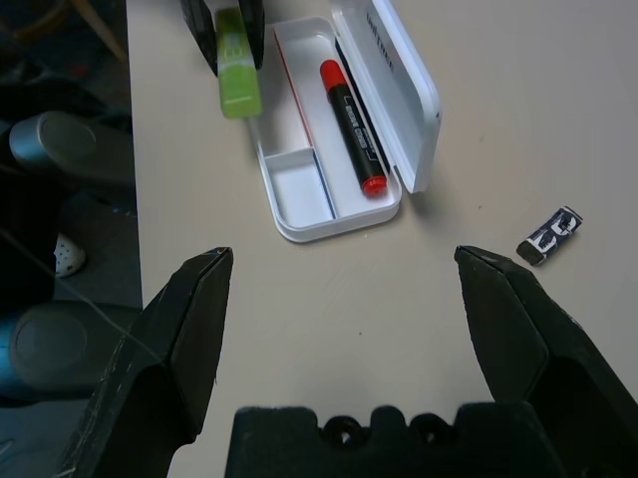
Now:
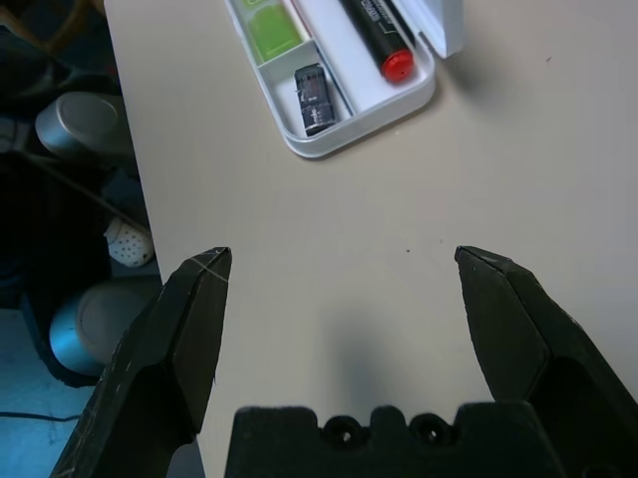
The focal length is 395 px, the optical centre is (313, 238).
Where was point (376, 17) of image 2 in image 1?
[364, 145]
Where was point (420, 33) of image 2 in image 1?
[394, 166]
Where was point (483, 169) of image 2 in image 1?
[426, 281]
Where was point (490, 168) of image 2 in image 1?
[431, 281]
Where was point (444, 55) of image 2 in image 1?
[411, 190]
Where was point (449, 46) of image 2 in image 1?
[416, 185]
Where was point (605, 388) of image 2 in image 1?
on the gripper
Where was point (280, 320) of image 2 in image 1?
[248, 377]
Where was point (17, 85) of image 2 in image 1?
out of view
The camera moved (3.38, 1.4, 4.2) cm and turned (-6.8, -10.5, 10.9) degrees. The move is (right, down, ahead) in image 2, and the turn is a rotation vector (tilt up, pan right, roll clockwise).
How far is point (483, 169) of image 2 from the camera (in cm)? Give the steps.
Match in image 1: (426, 281)
Lens distortion: small
Corrected for the turn = (426, 281) rotated by (6.8, 10.5, -10.9) degrees = (511, 205)
Shift in y = 205 - 169 = 36 px
Pixels from centre = 205 - 238 = -33 px
Depth = (focal length * move down - pixels from centre * move ahead) / shift = (395 * 1.4 - (-33) * 4.2) / 36 = (553 - (-138.6)) / 36 = 691.6 / 36 = 19.2 cm
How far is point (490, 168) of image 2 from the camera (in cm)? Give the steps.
Match in image 1: (431, 281)
Lens distortion: small
Corrected for the turn = (431, 281) rotated by (6.8, 10.5, -10.9) degrees = (517, 204)
Shift in y = 204 - 168 = 36 px
Pixels from centre = 204 - 238 = -34 px
Depth = (focal length * move down - pixels from centre * move ahead) / shift = (395 * 1.4 - (-34) * 4.2) / 36 = (553 - (-142.8)) / 36 = 695.8 / 36 = 19.3 cm
